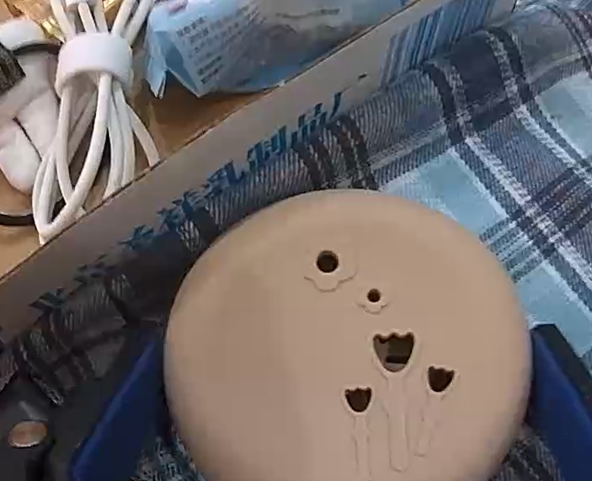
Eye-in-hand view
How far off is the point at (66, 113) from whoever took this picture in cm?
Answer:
It's 13.1cm away.
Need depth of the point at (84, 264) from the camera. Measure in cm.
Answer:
Close to 10.8cm.
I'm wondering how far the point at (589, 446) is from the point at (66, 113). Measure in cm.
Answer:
Looks like 14.6cm.
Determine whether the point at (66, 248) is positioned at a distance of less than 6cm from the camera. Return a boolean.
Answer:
false
